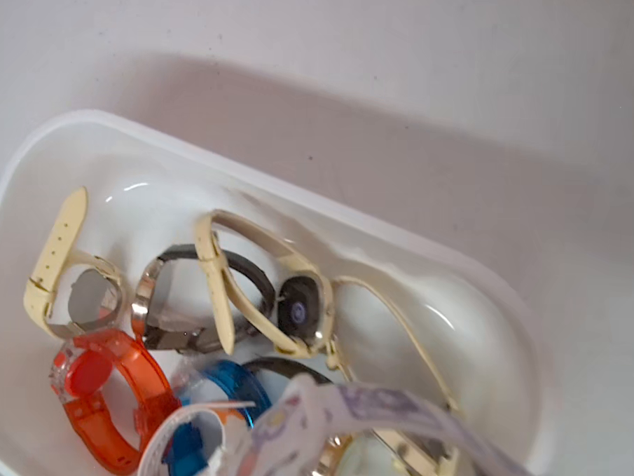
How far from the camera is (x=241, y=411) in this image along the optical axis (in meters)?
0.200

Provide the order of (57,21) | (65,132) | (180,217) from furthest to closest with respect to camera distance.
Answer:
1. (57,21)
2. (180,217)
3. (65,132)

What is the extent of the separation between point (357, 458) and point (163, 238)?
147 mm

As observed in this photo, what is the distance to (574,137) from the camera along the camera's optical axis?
0.228 metres

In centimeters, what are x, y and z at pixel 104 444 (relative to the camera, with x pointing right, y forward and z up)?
(-11.5, 23.1, -10.4)

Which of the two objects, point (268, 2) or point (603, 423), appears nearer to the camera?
point (603, 423)

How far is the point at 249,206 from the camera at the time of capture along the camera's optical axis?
225 mm

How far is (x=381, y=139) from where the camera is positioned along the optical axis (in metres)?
0.241

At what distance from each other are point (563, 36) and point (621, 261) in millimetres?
93

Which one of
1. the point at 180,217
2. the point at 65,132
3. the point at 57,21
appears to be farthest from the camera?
the point at 57,21

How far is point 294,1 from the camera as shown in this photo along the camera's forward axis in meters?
0.258

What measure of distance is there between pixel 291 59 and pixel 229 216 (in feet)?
0.302

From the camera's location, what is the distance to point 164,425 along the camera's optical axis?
0.198m

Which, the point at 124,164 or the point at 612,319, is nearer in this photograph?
the point at 612,319

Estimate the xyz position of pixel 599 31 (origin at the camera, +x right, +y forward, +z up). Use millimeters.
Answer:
(114, 231, 79)

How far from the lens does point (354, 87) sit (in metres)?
0.247

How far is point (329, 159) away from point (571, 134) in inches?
4.02

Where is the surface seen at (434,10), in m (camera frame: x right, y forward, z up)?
(0.051, 0.245, 0.097)

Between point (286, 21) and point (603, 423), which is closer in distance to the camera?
point (603, 423)

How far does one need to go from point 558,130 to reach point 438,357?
104 millimetres

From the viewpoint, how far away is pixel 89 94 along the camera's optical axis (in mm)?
277

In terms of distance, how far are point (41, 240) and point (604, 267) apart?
26.9 cm

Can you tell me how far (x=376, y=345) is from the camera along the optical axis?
0.228 metres
